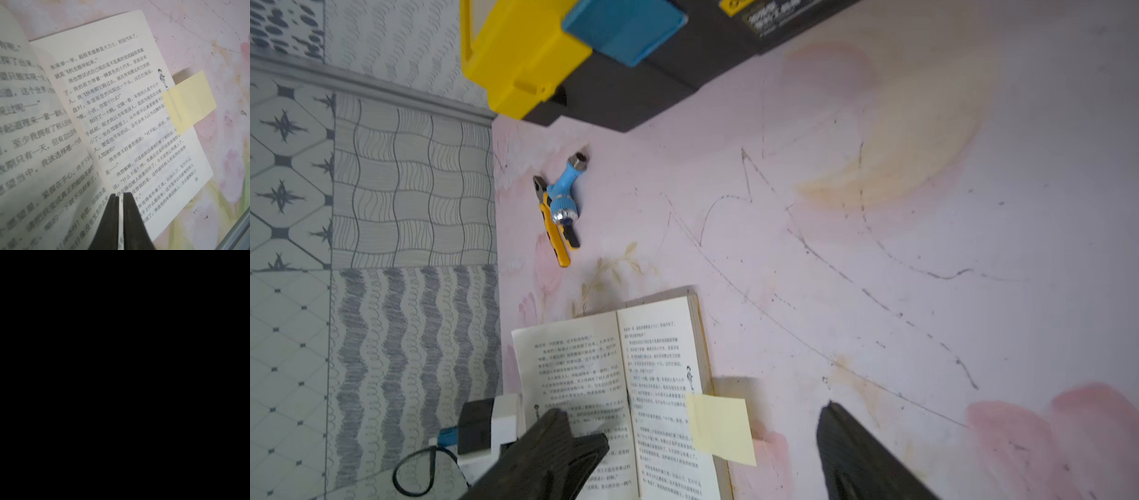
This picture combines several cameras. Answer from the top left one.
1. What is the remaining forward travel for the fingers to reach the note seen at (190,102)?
10.0 cm
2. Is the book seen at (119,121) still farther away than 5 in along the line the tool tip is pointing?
no
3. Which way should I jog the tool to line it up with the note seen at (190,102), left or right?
right
